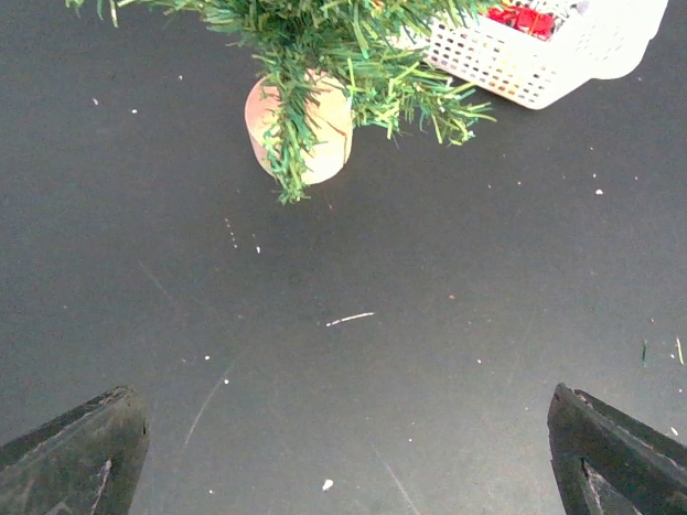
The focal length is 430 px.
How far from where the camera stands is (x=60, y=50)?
1.474 feet

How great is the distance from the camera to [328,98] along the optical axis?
38.1 cm

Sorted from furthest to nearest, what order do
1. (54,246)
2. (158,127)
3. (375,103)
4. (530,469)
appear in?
1. (158,127)
2. (54,246)
3. (530,469)
4. (375,103)

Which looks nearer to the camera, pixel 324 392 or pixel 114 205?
pixel 324 392

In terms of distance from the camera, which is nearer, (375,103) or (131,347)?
(375,103)

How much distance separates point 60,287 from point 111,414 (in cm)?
35.4

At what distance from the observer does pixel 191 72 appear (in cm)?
44.6

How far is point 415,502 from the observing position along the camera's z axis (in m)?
0.331

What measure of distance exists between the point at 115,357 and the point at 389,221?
10.37 inches

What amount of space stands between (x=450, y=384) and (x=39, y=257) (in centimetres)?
37.3

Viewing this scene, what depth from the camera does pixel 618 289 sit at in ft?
1.276

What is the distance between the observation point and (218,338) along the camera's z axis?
1.197 feet

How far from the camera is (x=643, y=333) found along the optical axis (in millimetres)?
377

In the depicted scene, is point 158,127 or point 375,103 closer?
point 375,103

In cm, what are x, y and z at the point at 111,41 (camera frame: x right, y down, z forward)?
(-24.3, -22.7, 45.5)

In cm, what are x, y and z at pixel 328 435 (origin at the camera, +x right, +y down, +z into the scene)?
(-1.2, 14.2, 34.4)

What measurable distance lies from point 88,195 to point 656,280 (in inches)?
20.89

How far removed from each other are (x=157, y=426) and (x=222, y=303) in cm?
10.9

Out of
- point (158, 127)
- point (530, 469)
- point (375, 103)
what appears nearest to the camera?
point (375, 103)

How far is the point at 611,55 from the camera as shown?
0.362 m

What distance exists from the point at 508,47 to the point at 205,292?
0.331 metres

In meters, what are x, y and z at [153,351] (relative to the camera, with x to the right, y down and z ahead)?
(-0.158, 0.078, 0.360)

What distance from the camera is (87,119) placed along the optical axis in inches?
16.74
